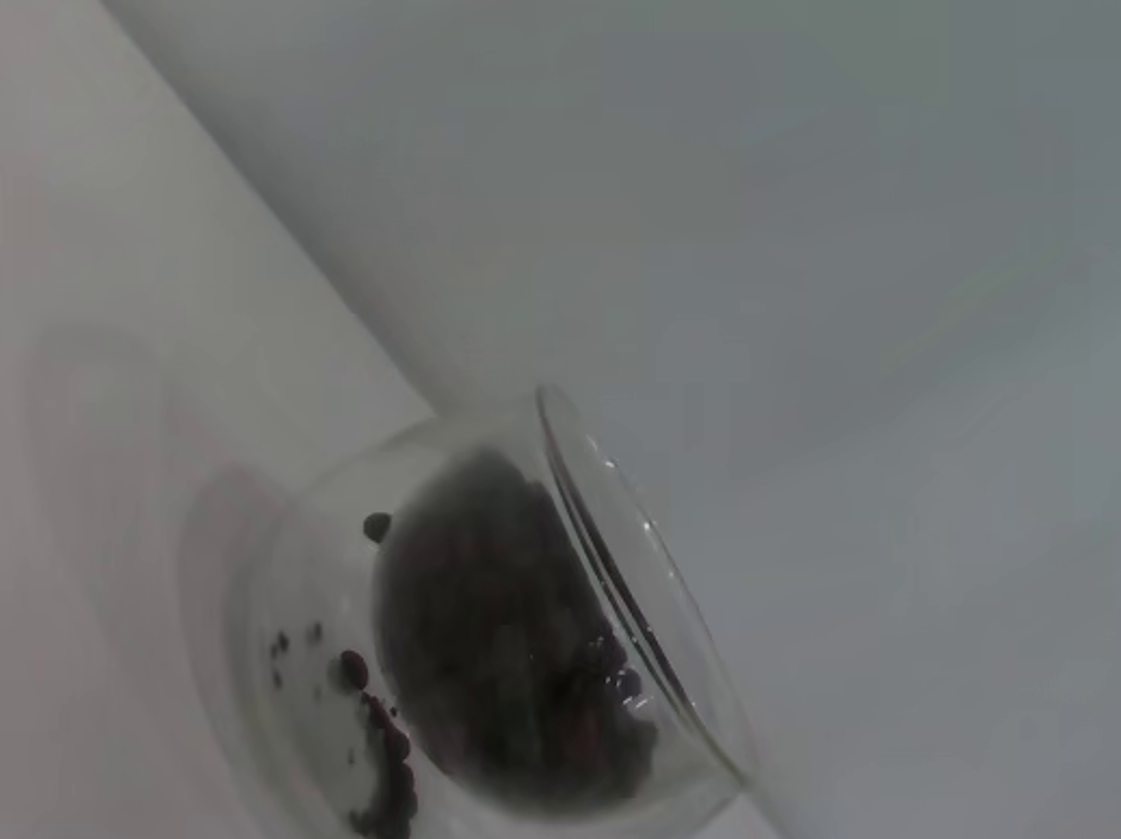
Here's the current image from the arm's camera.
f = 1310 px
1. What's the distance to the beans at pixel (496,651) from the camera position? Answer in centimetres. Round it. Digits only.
23
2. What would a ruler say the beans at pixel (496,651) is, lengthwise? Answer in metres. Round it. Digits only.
0.07
